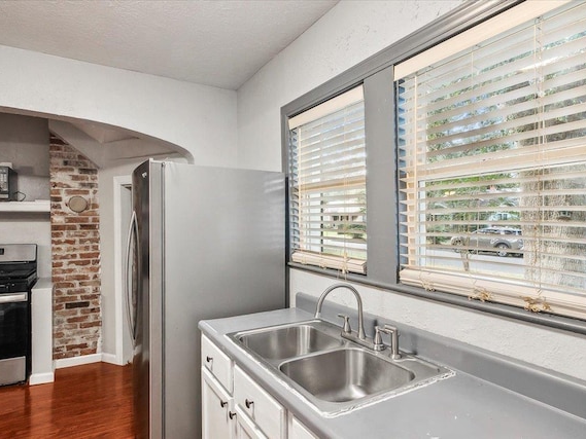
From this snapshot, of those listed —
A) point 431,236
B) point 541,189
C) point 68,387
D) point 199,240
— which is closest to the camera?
point 541,189

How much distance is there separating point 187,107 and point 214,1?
1.17 m

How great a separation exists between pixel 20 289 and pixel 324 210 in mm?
2982

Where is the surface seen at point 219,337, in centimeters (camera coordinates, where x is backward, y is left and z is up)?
(-171, 34, -55)

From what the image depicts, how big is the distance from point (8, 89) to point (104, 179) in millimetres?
1686

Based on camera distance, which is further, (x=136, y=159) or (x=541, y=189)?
(x=136, y=159)

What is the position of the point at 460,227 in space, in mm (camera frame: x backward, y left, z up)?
(-1348, -631, -31)

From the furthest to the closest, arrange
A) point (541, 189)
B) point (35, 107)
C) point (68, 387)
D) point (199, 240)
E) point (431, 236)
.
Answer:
point (68, 387), point (35, 107), point (199, 240), point (431, 236), point (541, 189)

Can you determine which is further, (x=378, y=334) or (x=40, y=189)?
(x=40, y=189)

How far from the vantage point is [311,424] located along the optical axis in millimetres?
1008

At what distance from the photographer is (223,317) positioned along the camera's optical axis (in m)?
2.13

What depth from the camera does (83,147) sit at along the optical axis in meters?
3.91

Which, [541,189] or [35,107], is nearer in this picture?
[541,189]

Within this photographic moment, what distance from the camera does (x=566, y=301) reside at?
3.31ft

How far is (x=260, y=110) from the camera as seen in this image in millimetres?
2785

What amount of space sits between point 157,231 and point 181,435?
3.72 ft

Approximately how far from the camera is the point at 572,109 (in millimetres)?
1020

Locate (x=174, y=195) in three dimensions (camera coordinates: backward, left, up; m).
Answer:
(-2.01, 0.65, 0.13)

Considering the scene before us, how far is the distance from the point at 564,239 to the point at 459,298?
40 cm

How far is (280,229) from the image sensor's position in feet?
7.82

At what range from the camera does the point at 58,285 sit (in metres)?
3.86

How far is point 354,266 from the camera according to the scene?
72.0 inches

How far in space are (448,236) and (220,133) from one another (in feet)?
7.47
